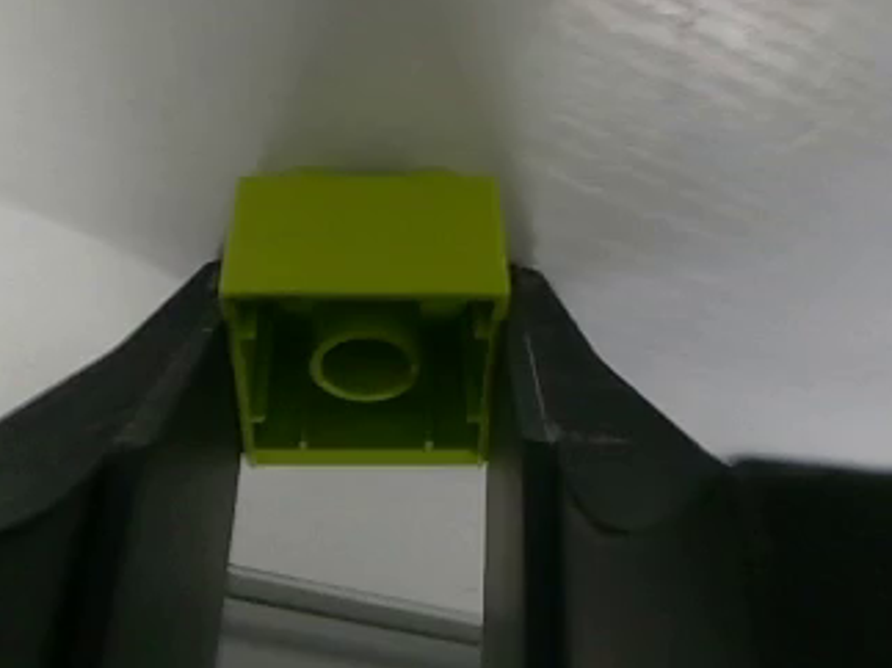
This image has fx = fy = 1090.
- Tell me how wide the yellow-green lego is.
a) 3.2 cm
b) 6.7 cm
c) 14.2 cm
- a) 3.2 cm
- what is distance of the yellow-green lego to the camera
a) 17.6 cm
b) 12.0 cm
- b) 12.0 cm
